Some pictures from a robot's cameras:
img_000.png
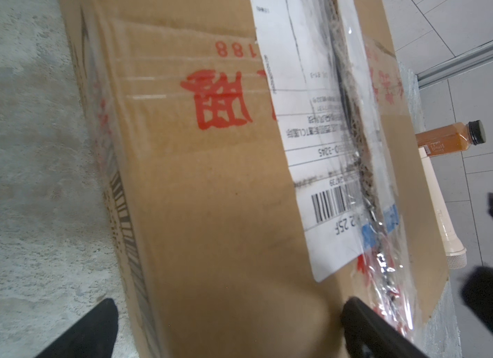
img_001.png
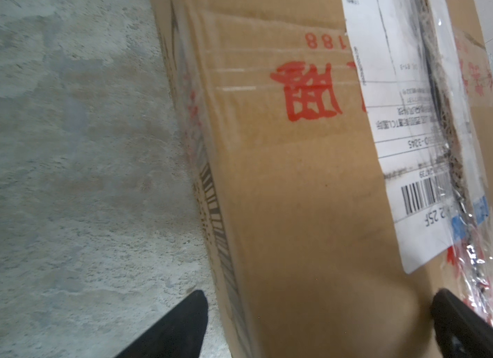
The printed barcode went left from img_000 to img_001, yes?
no
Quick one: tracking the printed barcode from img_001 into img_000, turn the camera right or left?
left
